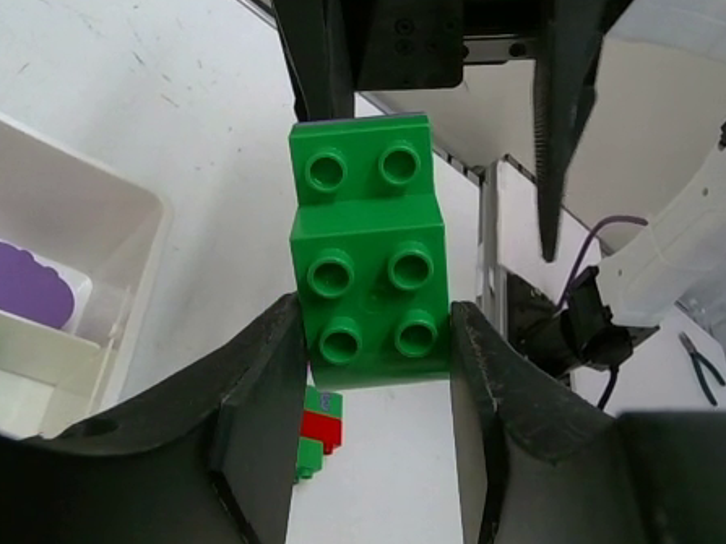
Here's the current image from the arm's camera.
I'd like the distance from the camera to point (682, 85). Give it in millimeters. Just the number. 752
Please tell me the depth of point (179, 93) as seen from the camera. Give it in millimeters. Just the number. 550
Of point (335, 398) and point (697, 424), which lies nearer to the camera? point (697, 424)
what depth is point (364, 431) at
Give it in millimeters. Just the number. 516
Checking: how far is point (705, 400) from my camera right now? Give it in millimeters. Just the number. 967
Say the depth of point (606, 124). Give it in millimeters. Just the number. 812
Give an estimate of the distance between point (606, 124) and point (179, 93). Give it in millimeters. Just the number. 547
